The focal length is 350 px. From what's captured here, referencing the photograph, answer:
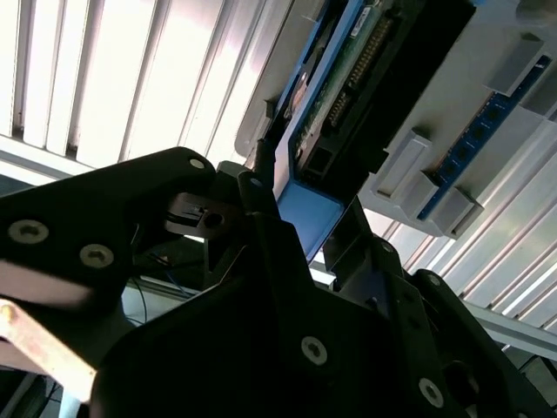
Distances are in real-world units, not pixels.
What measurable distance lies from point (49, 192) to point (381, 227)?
283 mm

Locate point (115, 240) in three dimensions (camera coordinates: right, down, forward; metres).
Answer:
(-0.033, 0.007, 0.069)

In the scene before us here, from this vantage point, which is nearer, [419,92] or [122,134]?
[419,92]

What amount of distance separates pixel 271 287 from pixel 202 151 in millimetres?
220

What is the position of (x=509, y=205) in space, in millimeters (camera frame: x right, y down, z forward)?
(207, -1, 305)

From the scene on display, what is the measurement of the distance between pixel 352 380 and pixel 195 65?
0.23 m

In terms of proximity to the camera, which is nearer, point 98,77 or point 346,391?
point 346,391

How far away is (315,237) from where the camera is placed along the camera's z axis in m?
0.12

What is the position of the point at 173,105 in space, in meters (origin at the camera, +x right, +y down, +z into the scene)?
(-0.077, -0.075, 0.256)

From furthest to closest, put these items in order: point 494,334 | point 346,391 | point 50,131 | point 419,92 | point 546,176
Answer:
point 494,334, point 546,176, point 50,131, point 419,92, point 346,391

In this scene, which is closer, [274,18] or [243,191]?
[243,191]

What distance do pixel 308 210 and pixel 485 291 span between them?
0.33 m

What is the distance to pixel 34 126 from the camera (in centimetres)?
26.2

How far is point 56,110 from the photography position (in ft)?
0.84

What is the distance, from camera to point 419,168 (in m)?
0.28

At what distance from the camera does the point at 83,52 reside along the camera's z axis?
0.24 meters

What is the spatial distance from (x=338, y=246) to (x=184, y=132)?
182 millimetres

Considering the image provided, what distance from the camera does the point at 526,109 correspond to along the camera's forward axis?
25.6 centimetres

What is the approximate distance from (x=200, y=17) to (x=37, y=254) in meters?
0.21

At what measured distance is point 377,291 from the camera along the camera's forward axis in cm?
9.6

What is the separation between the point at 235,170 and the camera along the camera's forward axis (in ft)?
0.41

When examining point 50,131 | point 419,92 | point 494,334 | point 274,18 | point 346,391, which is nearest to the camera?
point 346,391

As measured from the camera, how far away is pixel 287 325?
0.216 ft
